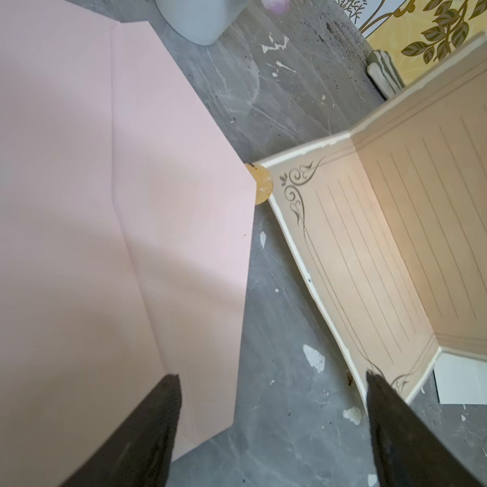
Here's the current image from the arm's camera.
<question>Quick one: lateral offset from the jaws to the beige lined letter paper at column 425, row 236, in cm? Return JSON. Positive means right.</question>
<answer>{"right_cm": 13.6}</answer>
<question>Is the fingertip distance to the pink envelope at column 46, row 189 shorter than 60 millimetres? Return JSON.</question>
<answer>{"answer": false}</answer>
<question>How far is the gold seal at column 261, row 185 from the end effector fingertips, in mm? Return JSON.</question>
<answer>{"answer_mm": 100}</answer>
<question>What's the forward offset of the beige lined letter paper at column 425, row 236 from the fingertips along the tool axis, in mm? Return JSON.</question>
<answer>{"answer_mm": 148}</answer>
